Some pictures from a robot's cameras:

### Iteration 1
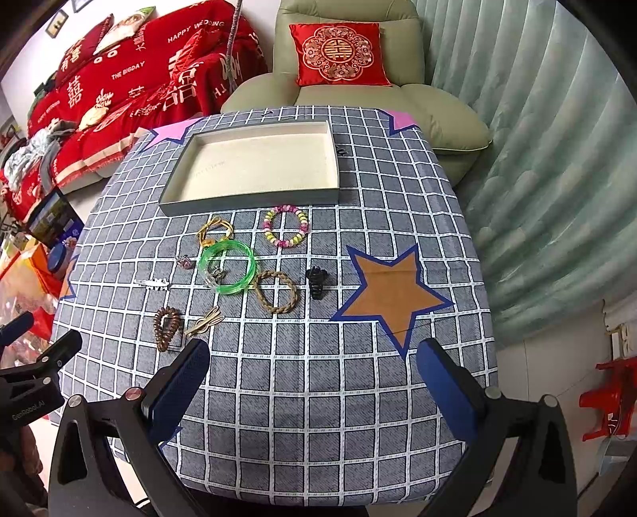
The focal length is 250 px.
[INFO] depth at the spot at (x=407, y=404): 24 cm

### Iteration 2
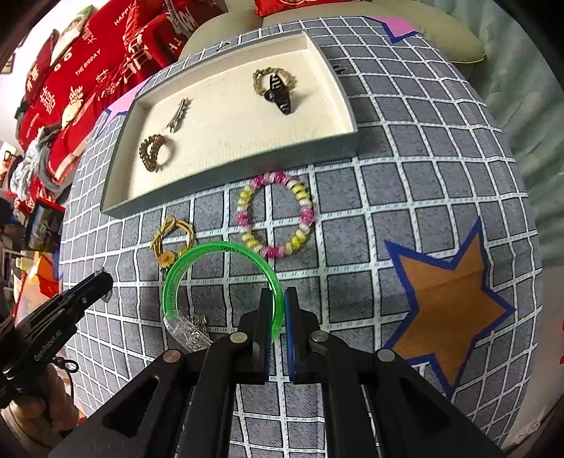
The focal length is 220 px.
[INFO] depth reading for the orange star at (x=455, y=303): 12 cm
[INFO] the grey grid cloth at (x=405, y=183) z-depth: 15 cm

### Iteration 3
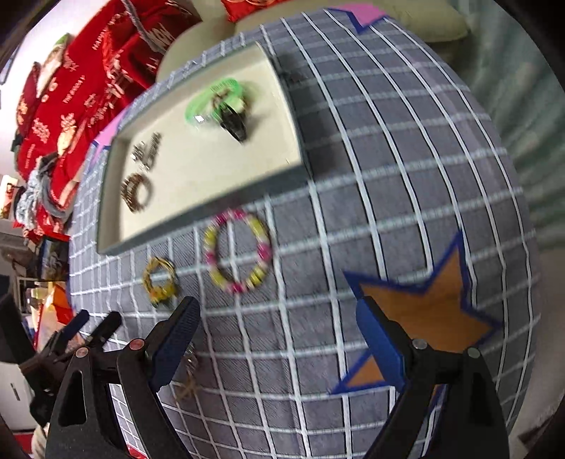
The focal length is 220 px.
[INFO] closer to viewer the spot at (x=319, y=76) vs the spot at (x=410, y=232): the spot at (x=410, y=232)
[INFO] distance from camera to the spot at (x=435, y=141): 14 cm
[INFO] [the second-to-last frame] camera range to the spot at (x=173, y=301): 13 cm

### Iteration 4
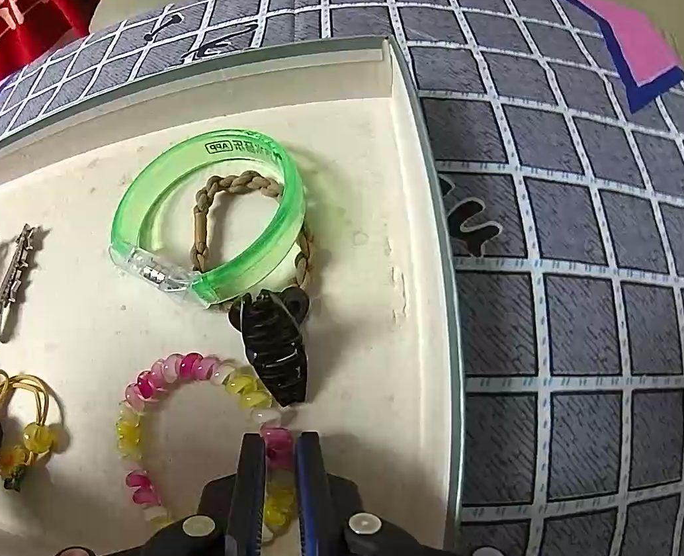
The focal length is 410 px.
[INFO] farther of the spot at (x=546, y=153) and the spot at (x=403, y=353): the spot at (x=546, y=153)
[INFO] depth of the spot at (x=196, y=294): 13 cm
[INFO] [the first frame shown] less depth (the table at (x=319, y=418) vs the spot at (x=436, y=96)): the table at (x=319, y=418)
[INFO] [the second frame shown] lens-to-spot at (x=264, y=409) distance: 15 cm
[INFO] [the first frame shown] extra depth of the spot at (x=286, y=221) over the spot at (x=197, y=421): 12 cm
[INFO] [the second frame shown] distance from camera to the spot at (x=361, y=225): 16 cm
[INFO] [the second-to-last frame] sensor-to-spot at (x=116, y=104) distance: 57 cm
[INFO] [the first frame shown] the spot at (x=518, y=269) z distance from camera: 62 cm
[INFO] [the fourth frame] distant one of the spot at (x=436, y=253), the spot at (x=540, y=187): the spot at (x=540, y=187)
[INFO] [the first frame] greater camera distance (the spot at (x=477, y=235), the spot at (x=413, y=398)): the spot at (x=477, y=235)
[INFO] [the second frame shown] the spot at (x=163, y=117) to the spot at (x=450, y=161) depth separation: 10 cm
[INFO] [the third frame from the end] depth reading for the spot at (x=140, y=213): 22 cm
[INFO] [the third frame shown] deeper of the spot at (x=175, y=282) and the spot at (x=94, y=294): the spot at (x=94, y=294)
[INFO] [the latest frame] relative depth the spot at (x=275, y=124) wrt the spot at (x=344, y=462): 5 cm
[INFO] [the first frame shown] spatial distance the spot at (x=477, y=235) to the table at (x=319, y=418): 91 cm
